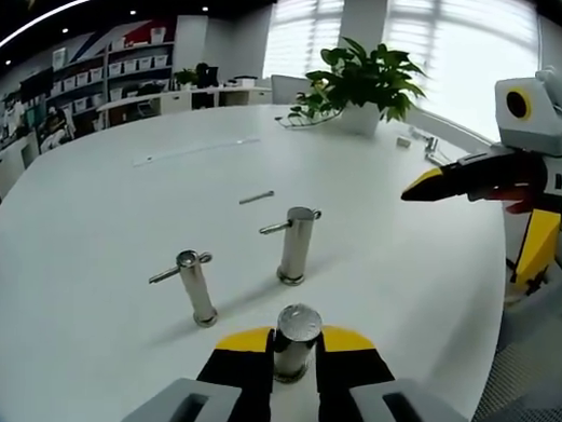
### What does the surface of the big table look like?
It is plain white and smooth, without any printed pattern.

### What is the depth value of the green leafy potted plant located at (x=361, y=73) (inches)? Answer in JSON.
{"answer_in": 23.2}

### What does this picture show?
A gripper with yellow-tipped fingers holds a metal cylinder above a white table, where two other metal pins stand upright and another robot gripper is at the right.

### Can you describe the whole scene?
A wide-angle view looks across a white table in a bright office-like room, with a gripper at the bottom holding a metal cylinder. Two metal pins with smaller pins through their tops stand on the table, and a small thin metal piece lies behind them. A second gripper reaches in from the right, and a leafy plant, windows and shelves with white bins are in the background.

